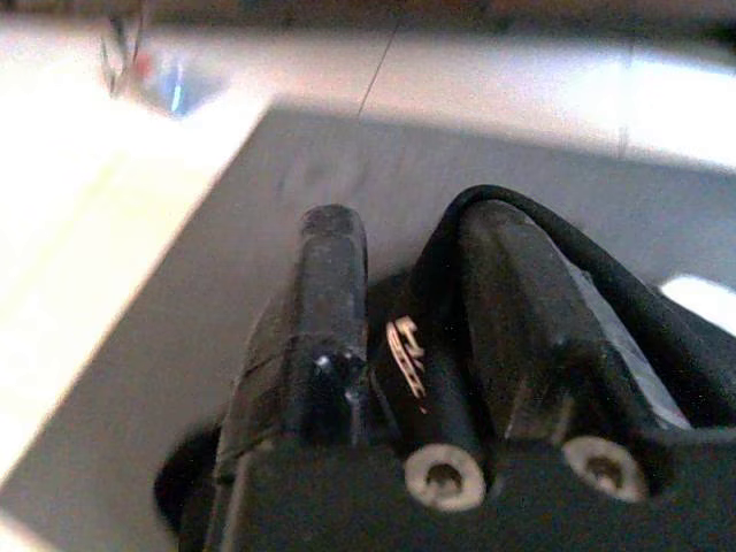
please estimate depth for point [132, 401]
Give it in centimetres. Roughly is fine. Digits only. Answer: 40
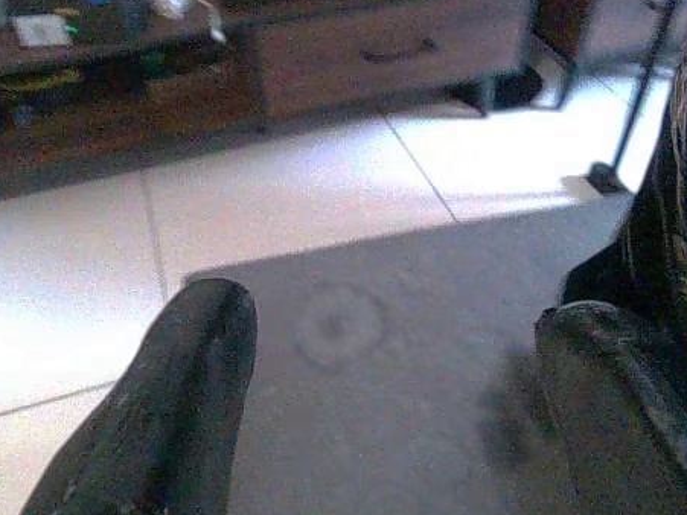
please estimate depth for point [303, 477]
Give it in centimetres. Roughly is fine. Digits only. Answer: 49
